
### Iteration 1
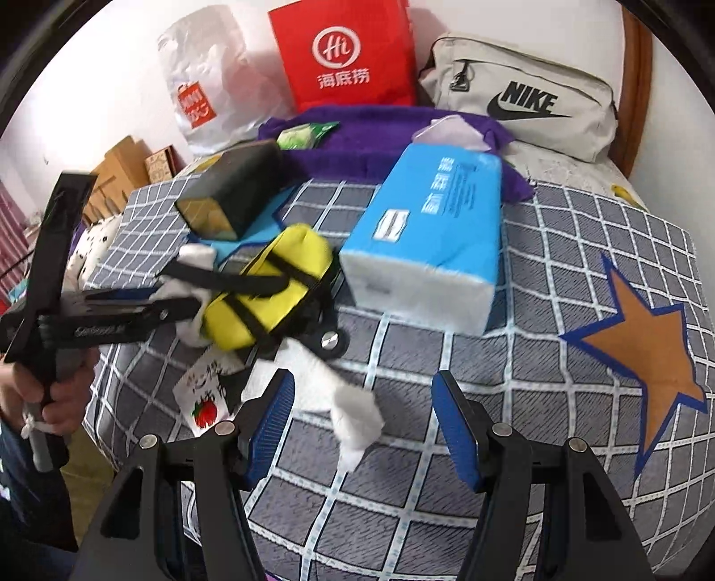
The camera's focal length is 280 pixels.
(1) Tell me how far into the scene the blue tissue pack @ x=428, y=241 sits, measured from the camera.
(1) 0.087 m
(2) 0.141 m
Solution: (2) 0.141 m

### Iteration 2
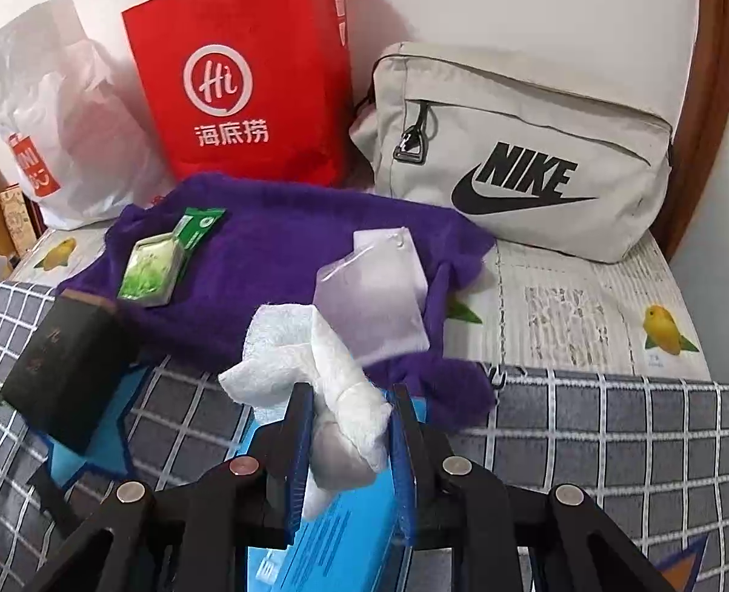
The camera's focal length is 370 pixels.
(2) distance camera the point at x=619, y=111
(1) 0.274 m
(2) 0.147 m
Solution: (1) 0.274 m
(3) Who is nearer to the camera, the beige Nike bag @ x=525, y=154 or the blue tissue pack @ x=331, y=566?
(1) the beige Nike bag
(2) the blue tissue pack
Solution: (2) the blue tissue pack
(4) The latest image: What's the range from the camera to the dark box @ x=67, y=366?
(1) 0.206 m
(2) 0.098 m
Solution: (1) 0.206 m
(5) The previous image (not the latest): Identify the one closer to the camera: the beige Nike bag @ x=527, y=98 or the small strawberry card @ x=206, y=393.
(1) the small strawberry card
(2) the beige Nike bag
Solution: (1) the small strawberry card
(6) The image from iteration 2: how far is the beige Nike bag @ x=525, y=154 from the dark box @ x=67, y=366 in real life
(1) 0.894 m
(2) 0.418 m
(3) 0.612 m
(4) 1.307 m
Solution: (2) 0.418 m
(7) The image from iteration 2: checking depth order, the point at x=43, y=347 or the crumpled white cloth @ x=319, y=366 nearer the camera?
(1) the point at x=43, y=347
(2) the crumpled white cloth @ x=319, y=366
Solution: (2) the crumpled white cloth @ x=319, y=366
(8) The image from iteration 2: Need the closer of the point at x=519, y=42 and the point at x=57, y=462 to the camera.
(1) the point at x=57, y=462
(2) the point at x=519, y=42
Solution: (1) the point at x=57, y=462
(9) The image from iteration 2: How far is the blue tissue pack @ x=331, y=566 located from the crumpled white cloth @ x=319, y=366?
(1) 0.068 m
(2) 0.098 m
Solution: (2) 0.098 m
